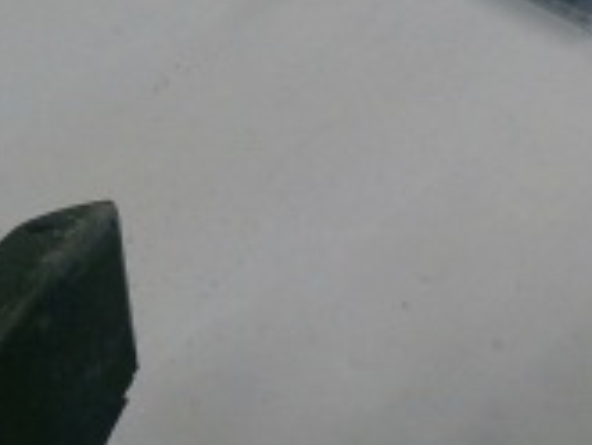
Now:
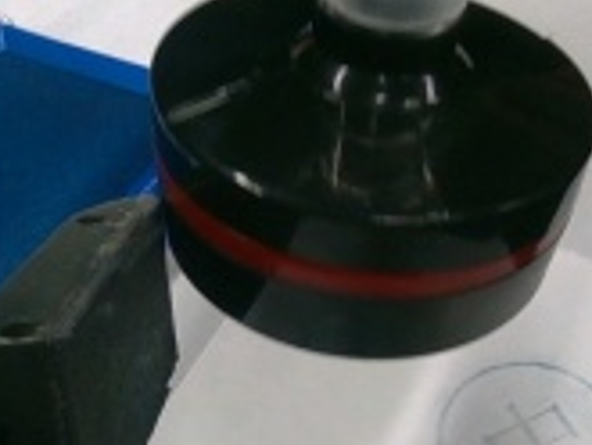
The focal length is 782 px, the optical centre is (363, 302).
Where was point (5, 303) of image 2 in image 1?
on the gripper
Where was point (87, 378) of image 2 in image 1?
on the gripper
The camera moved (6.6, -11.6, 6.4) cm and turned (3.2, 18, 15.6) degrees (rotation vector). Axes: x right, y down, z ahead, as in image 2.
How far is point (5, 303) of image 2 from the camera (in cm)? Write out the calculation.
In image 1: it moves with the camera, so can't triangulate
Estimated depth ≈ 7.4 cm
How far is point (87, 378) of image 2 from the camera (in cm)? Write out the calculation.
In image 1: it moves with the camera, so can't triangulate
Estimated depth ≈ 7.4 cm
